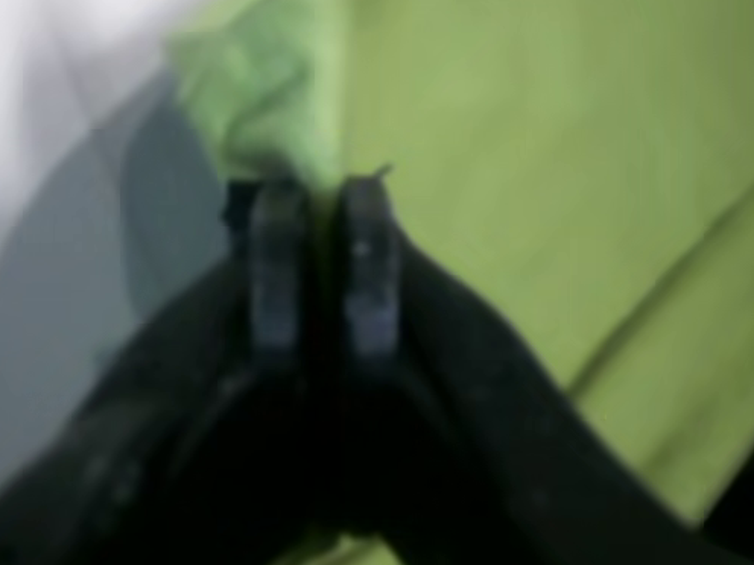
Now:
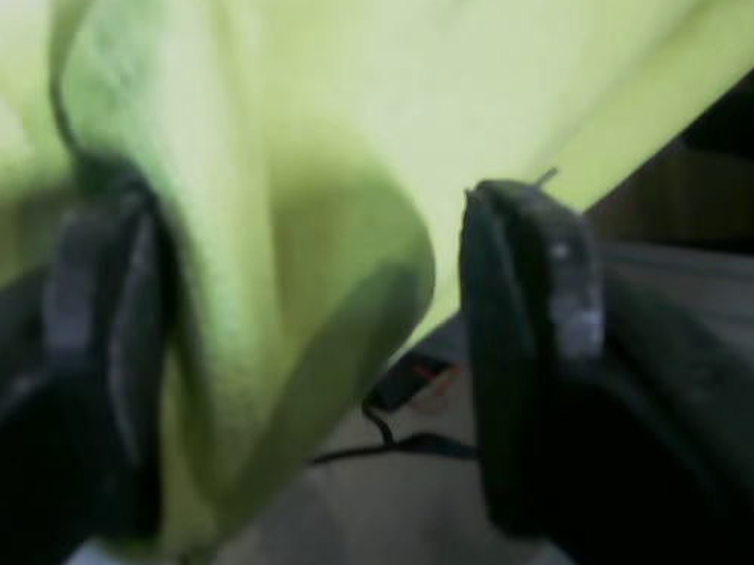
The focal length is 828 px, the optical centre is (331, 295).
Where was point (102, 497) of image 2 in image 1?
on the gripper
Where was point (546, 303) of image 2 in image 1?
on the gripper
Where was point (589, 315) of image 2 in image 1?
on the gripper
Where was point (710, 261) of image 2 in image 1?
out of view
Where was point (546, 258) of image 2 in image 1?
on the gripper
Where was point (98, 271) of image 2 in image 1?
on the gripper
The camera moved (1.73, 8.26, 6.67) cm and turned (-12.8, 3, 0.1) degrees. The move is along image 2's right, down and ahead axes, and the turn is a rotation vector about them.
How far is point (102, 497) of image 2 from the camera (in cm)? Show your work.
Same point in image 1: it moves with the camera, so can't triangulate
Depth ~ 8.9 cm
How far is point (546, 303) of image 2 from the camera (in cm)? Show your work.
Same point in image 1: it moves with the camera, so can't triangulate
Depth ~ 8.1 cm
